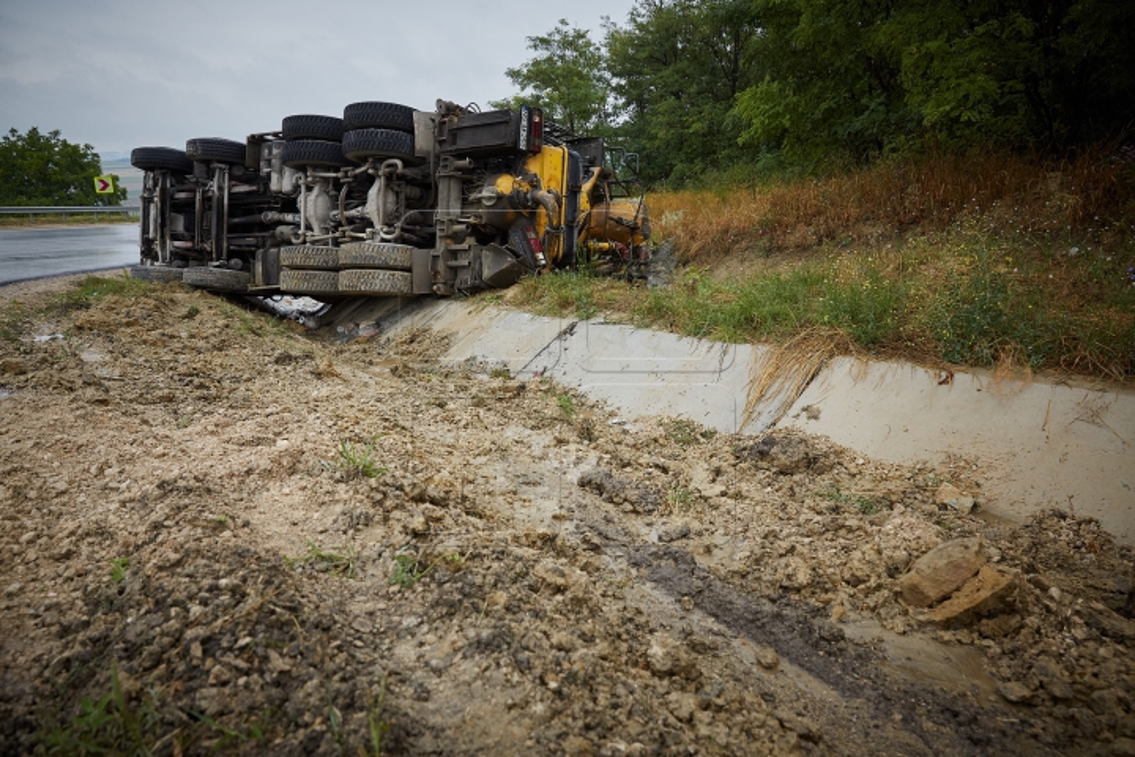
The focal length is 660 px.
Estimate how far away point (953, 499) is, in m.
3.53
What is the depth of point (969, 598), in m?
2.70
